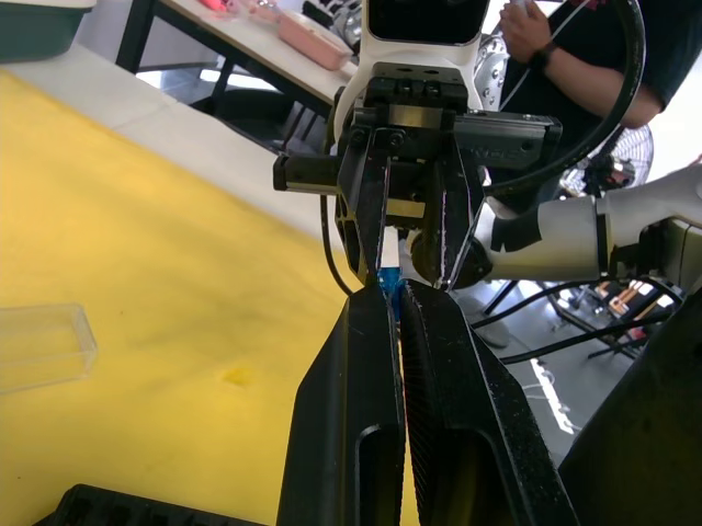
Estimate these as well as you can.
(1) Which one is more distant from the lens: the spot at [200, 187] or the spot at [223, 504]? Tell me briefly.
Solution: The spot at [200, 187], it's more distant.
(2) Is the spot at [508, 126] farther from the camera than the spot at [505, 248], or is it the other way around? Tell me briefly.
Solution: the spot at [505, 248]
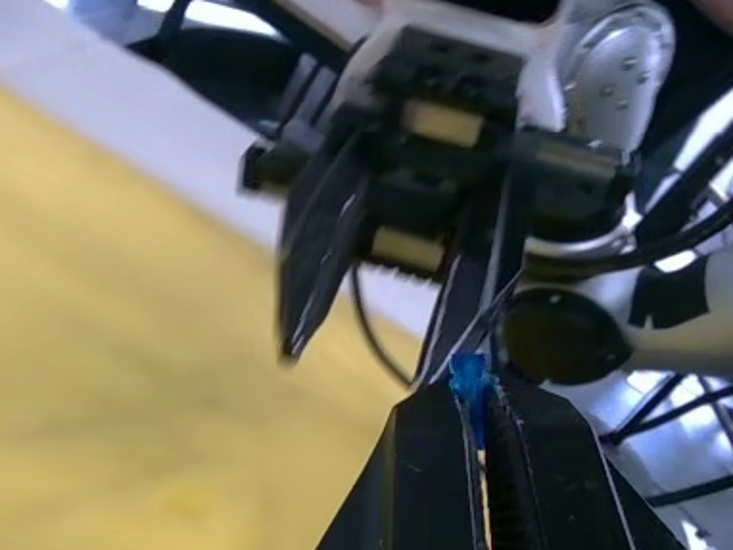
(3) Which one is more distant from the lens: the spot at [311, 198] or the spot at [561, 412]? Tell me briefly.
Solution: The spot at [311, 198], it's more distant.
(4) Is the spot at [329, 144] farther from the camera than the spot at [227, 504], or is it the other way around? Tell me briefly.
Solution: the spot at [227, 504]
